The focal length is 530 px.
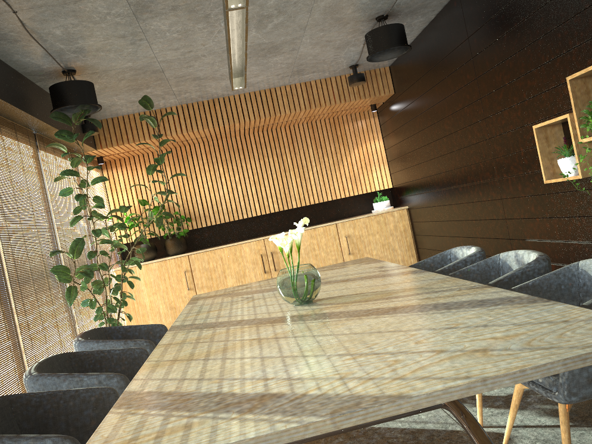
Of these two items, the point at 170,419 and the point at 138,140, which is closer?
the point at 170,419

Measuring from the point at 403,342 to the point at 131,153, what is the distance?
7.51 meters

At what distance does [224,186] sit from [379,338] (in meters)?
7.23

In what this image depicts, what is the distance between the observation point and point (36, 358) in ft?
16.1

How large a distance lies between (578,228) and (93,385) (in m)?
3.93

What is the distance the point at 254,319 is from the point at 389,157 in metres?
6.59

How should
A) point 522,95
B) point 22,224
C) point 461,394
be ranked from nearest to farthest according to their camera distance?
point 461,394 < point 522,95 < point 22,224

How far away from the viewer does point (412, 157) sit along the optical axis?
320 inches

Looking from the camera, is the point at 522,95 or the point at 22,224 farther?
the point at 22,224

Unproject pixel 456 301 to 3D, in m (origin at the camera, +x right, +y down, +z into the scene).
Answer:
(0.78, 0.38, 2.56)

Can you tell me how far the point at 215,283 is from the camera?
27.9ft

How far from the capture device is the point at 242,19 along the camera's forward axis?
3609mm

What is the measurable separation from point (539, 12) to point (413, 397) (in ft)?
13.2

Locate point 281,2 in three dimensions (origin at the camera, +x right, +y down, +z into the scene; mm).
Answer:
(-137, -2071, 4971)

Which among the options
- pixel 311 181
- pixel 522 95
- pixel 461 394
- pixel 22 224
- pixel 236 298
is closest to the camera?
pixel 461 394

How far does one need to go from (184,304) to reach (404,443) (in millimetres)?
5777

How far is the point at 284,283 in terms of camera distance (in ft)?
10.9

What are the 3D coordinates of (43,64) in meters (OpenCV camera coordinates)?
(-2.52, -1.57, 5.28)

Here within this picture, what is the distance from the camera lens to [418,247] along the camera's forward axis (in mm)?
8710

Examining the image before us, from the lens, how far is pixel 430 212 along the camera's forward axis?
784 cm

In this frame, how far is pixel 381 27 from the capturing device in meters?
5.75

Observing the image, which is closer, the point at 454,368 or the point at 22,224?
the point at 454,368

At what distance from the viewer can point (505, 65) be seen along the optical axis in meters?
5.05
